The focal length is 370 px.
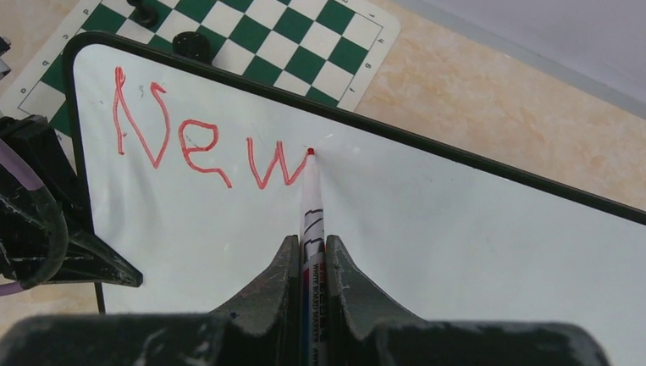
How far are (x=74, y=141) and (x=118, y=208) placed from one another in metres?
0.047

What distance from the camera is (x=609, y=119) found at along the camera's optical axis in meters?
0.437

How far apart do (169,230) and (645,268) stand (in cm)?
26.4

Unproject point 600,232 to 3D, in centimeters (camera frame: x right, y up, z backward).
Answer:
(13.4, -2.4, -17.3)

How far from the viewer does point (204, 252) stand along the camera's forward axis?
0.236m

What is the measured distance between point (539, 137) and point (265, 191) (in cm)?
37.0

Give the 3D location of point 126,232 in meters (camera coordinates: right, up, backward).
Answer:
(-0.129, -0.033, -0.239)

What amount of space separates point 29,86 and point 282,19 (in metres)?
0.283

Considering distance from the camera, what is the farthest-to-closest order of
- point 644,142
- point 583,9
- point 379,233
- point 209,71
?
point 644,142
point 583,9
point 379,233
point 209,71

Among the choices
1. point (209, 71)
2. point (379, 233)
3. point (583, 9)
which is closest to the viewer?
point (209, 71)

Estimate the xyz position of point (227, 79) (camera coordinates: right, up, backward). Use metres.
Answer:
(-0.044, 0.047, -0.169)

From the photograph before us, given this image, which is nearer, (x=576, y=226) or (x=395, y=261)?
(x=576, y=226)

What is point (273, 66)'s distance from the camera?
16.38 inches

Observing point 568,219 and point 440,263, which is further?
point 440,263

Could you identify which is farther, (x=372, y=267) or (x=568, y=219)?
(x=372, y=267)

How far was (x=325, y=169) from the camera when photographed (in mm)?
184

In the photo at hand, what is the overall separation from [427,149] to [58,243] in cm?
18.9

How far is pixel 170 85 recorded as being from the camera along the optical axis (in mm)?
175

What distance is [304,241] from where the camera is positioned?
0.127 meters

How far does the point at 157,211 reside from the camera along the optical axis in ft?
0.732

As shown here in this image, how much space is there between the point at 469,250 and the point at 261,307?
5.93 inches

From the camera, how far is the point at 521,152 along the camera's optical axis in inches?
16.58

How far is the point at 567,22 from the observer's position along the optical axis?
0.401 m
